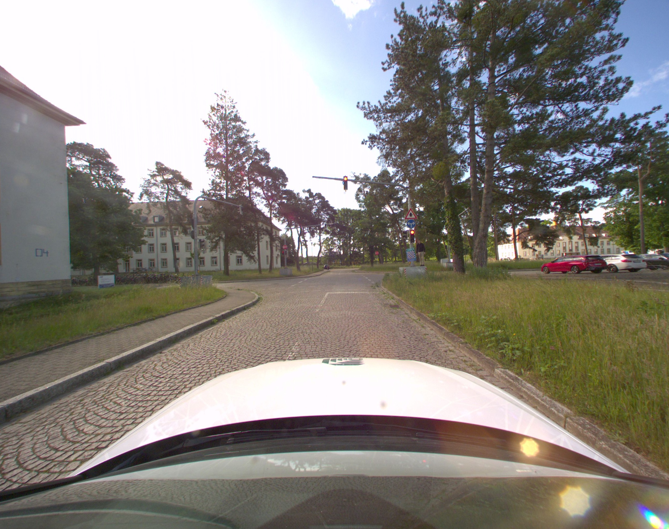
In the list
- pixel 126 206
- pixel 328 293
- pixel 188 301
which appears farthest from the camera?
pixel 126 206

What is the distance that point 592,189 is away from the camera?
14.2m

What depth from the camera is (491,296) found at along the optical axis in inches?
237

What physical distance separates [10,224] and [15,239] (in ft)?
2.68

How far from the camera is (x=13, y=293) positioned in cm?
1420

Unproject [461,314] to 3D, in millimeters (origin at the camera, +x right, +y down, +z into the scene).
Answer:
(2690, 1117, 5495)

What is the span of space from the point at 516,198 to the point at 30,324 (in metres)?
24.7

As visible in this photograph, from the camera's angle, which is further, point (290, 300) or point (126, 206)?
point (126, 206)

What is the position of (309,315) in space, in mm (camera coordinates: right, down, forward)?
(-868, 1513, 7346)

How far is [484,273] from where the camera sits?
12.7m

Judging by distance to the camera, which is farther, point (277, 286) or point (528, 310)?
point (277, 286)

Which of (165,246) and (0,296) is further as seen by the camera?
(165,246)

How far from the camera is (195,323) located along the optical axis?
6.83 m

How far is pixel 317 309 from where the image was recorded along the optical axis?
27.2 feet

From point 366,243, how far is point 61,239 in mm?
37677

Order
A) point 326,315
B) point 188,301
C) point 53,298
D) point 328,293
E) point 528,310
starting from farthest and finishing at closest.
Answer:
point 53,298, point 328,293, point 188,301, point 326,315, point 528,310

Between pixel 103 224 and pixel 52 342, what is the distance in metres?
30.1

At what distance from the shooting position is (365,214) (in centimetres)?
4821

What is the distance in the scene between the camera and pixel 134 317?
7.11 metres

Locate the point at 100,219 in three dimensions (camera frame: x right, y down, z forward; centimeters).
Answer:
(-2513, -449, 2630)

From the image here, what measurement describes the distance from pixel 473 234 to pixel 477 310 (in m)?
12.8

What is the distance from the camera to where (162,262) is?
57961mm

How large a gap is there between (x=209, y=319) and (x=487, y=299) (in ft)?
23.6
